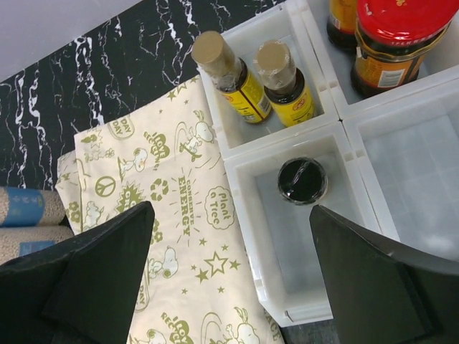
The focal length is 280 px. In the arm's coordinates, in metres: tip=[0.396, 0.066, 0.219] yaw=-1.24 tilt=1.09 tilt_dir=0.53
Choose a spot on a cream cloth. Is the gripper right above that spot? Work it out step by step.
Cream cloth: at (156, 155)
Spot straight below the gripper: (292, 220)
Offset right in the image ≈ -0.175 m
Offset up in the image ≈ 0.090 m
Image right, in the arm's axes = (cos(yaw), sin(yaw)) = (cos(-1.24), sin(-1.24)) = (0.325, -0.946)
Image up, in the arm's axes = (-sin(yaw), cos(yaw)) = (0.946, 0.325)
Move = offset right × image right + offset up × image up = -0.175 × (0.325, -0.946) + 0.090 × (0.946, 0.325) = (0.028, 0.195) m
New position = tip + move = (0.396, 0.066) + (0.028, 0.195) = (0.424, 0.261) m
Length of the move = √(0.028² + 0.195²) = 0.197 m
Lined up (within 0.02 m)? 0.197 ≥ 0.02, so no
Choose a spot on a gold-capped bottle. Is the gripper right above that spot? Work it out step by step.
Gold-capped bottle: at (212, 54)
Spot straight below the gripper: (292, 220)
Offset right in the image ≈ -0.031 m
Offset up in the image ≈ 0.128 m
Image right, in the arm's axes = (cos(yaw), sin(yaw)) = (cos(-1.24), sin(-1.24)) = (0.325, -0.946)
Image up, in the arm's axes = (-sin(yaw), cos(yaw)) = (0.946, 0.325)
Move = offset right × image right + offset up × image up = -0.031 × (0.325, -0.946) + 0.128 × (0.946, 0.325) = (0.111, 0.071) m
New position = tip + move = (0.396, 0.066) + (0.111, 0.071) = (0.507, 0.137) m
Length of the move = √(0.111² + 0.071²) = 0.132 m
Lined up (within 0.02 m)? 0.132 ≥ 0.02, so no
